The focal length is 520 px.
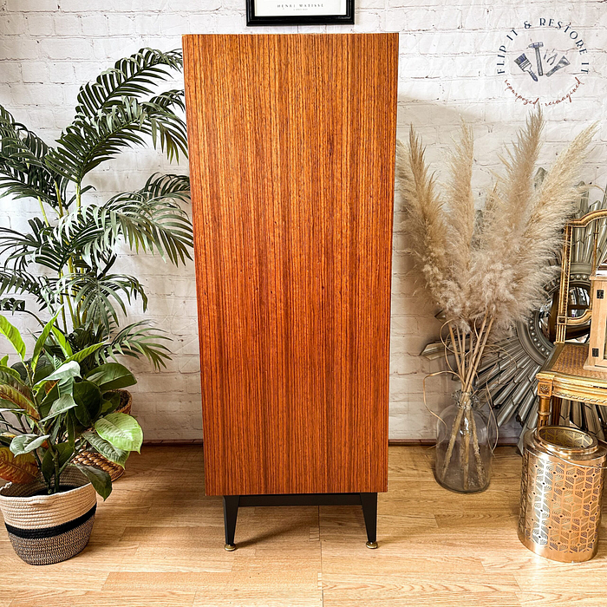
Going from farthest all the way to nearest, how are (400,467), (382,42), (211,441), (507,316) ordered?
(400,467)
(507,316)
(211,441)
(382,42)

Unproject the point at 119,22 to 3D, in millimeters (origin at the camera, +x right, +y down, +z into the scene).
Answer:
(-682, -1042, 1937)

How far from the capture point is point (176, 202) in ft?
6.81

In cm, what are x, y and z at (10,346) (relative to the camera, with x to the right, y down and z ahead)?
(-126, 18, 225)

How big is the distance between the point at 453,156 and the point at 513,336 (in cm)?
80

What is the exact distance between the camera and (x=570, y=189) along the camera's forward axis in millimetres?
1654

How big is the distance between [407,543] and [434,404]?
2.30 feet

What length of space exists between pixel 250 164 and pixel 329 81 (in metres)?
0.29

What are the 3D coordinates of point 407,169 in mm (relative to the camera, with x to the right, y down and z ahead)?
(348, -446, 1742)

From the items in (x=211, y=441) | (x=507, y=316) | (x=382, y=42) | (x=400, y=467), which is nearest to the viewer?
(x=382, y=42)

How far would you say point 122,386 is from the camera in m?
1.64

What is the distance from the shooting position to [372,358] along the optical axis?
1.46 metres

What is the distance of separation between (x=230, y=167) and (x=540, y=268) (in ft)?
3.95

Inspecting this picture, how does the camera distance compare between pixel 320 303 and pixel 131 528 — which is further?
pixel 131 528

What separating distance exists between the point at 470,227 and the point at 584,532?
0.98 m

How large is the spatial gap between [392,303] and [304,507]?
2.83ft

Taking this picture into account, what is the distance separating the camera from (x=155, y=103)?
1.71 metres

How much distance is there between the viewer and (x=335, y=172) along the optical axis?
4.46 feet

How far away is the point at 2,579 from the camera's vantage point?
1.53 metres

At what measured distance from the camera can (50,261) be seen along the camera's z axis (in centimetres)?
174

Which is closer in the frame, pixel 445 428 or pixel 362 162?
pixel 362 162

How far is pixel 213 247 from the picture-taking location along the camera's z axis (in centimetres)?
140
